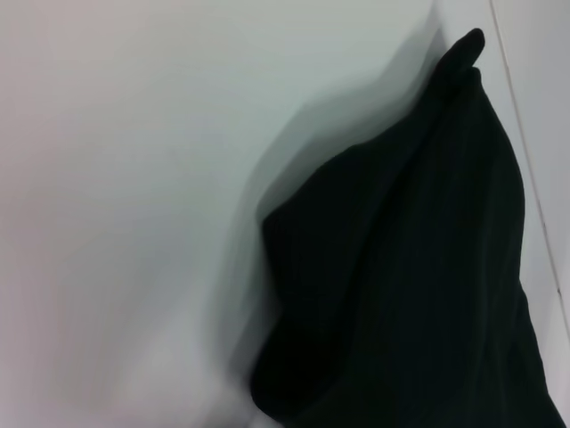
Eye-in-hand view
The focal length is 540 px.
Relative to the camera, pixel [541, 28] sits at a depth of 449 millimeters.
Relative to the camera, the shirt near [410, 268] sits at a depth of 224 millimeters.
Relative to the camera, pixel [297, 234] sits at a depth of 197 millimeters.
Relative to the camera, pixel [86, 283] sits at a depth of 141 millimeters.
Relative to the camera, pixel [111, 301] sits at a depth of 147 millimeters.
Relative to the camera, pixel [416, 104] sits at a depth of 281 millimeters.
